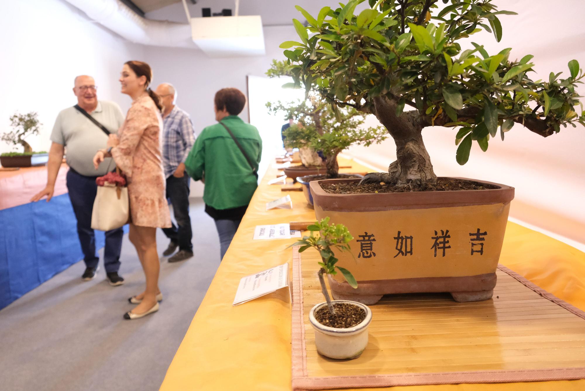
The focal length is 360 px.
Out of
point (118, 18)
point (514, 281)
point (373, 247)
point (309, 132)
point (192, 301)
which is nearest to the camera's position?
point (373, 247)

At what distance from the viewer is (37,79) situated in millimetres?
3473

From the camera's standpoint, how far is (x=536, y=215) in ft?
3.84

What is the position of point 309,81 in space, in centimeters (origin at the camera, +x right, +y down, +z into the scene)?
(3, -21, 66)

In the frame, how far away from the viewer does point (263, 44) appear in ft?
18.4

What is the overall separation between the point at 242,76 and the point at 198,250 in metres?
3.82

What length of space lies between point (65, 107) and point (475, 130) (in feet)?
14.6

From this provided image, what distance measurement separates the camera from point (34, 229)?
2422mm

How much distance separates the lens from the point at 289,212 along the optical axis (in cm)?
151

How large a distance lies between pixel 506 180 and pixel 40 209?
2807 millimetres

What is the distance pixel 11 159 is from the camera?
263 cm

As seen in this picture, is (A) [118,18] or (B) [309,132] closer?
(B) [309,132]

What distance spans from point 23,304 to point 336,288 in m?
2.47

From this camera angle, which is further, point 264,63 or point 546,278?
point 264,63

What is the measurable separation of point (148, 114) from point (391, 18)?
1.43 m

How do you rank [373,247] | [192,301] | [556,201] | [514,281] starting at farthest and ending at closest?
[192,301], [556,201], [514,281], [373,247]

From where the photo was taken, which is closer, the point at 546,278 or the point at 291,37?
the point at 546,278

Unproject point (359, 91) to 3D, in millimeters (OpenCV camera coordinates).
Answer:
(121, -188, 648)

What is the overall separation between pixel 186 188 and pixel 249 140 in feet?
4.33

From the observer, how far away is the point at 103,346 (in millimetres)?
1840

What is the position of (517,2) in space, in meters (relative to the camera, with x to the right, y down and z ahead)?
(0.71, -0.61, 1.14)

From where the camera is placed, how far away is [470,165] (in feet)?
4.77

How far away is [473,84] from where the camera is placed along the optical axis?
57 cm
